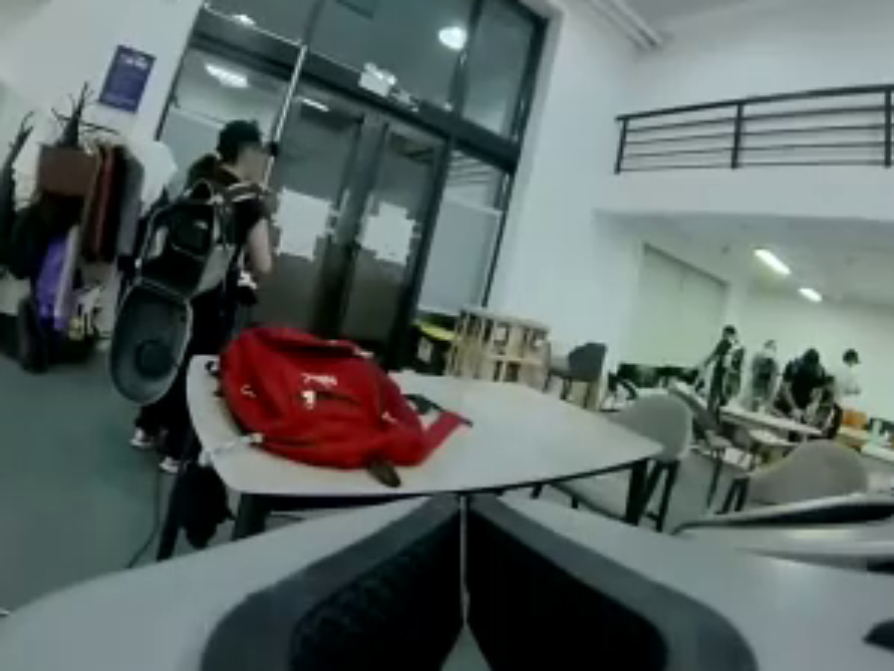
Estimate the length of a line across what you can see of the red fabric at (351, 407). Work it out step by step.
Real size ≈ 47.4 cm
Edge pixels: (222, 379), (454, 431)
Size in pixels = sqrt((454 - 222)^2 + (431 - 379)^2) = 238 px
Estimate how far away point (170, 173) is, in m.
2.687
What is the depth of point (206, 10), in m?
2.910
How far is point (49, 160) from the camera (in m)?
1.998
